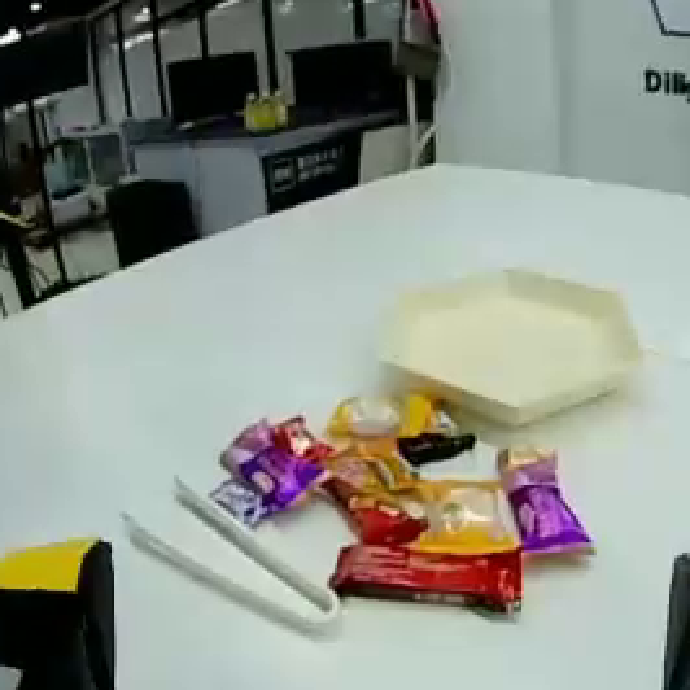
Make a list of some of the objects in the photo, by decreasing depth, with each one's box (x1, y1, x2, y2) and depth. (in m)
1. black computer monitor: [291, 39, 405, 117], 3.259 m
2. black computer monitor: [166, 52, 259, 125], 2.793 m
3. beige octagonal tray: [384, 270, 641, 425], 0.444 m
4. purple wrapped candy: [220, 420, 322, 514], 0.323 m
5. purple wrapped candy: [210, 477, 270, 527], 0.303 m
6. purple wrapped candy: [498, 449, 594, 555], 0.255 m
7. red candy bar: [329, 545, 521, 612], 0.231 m
8. white tongs: [122, 477, 340, 636], 0.231 m

